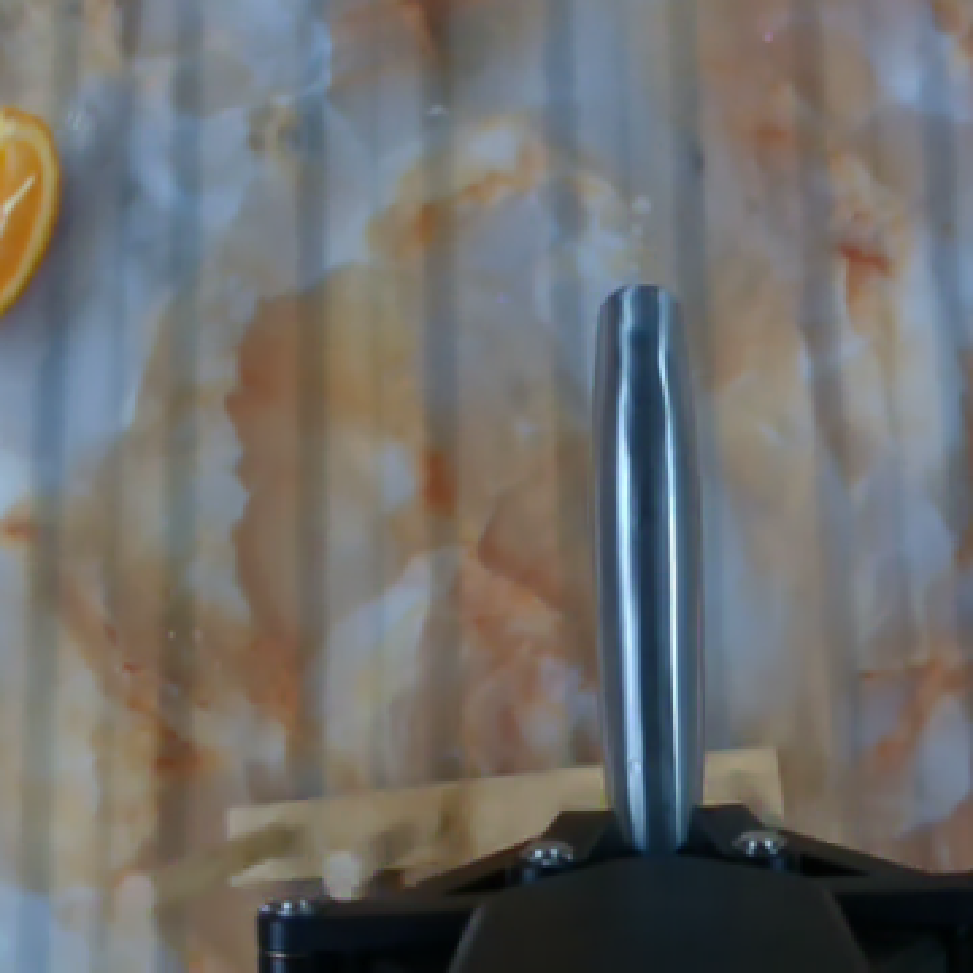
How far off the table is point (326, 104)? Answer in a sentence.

Measured up from the table, point (326, 104) is at 0 millimetres.

